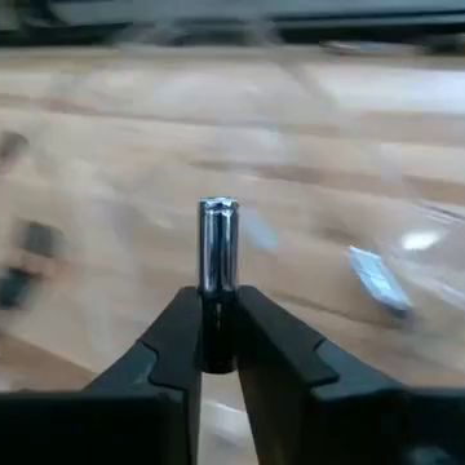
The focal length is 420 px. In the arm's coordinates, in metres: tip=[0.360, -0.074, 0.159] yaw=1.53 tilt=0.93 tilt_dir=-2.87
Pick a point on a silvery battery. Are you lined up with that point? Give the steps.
Silvery battery: pixel (216, 246)
Going straight down, the gripper lands at: (220, 304)
Offset right in the image ~ 0.005 m
Offset up in the image ~ 0.009 m
Image right, in the arm's axes = (cos(yaw), sin(yaw)) = (cos(1.53), sin(1.53)) = (0.041, 0.999)
Image up, in the arm's axes = (-sin(yaw), cos(yaw)) = (-0.999, 0.041)
Move = offset right * image right + offset up * image up = 0.005 * (0.041, 0.999) + 0.009 * (-0.999, 0.041) = (-0.009, 0.005) m
Goal = tip + move = (0.360, -0.074) + (-0.009, 0.005) = (0.351, -0.069) m
Length of the move = sqrt((-0.009)**2 + 0.005**2) = 0.010 m
Lined up (within 0.02 m)? 0.010 < 0.02, so yes
